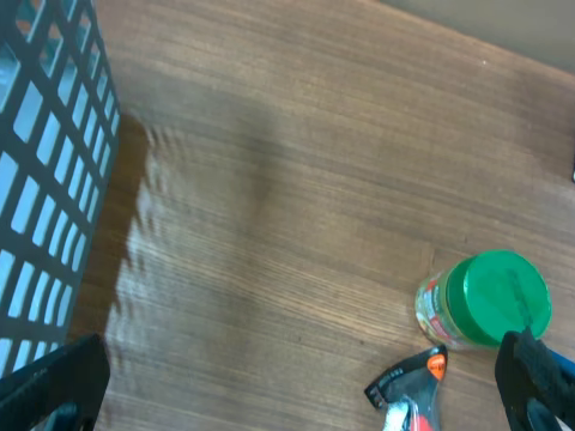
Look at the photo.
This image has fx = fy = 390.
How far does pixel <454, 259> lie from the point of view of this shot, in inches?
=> 14.0
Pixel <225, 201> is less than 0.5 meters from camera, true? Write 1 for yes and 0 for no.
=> 1
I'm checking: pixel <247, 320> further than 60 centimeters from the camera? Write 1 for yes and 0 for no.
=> 0
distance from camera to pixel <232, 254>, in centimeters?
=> 33.7
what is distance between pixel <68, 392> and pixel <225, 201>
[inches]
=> 10.9
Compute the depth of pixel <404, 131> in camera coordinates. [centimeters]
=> 40.2
